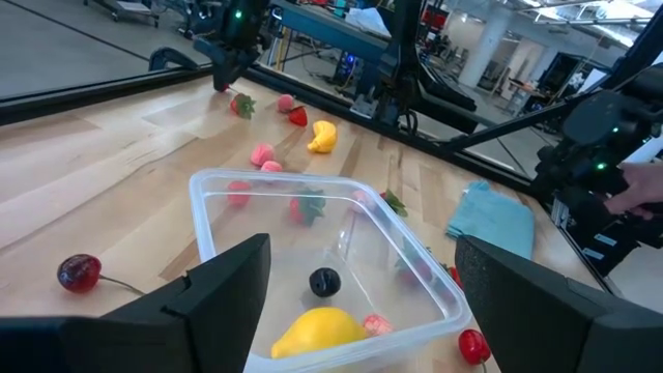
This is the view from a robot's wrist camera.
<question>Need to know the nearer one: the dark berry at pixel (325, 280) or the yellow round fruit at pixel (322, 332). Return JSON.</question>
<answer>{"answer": "yellow round fruit"}</answer>
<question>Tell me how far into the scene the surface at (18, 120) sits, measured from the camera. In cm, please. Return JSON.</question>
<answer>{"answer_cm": 36.0}</answer>
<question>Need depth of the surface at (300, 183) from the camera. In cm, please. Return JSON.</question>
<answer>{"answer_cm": 29.9}</answer>
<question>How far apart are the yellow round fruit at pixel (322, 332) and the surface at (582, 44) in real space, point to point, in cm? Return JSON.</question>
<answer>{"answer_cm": 437.9}</answer>
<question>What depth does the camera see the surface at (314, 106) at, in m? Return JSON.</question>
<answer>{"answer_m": 0.720}</answer>
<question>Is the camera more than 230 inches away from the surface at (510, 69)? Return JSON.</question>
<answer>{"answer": false}</answer>
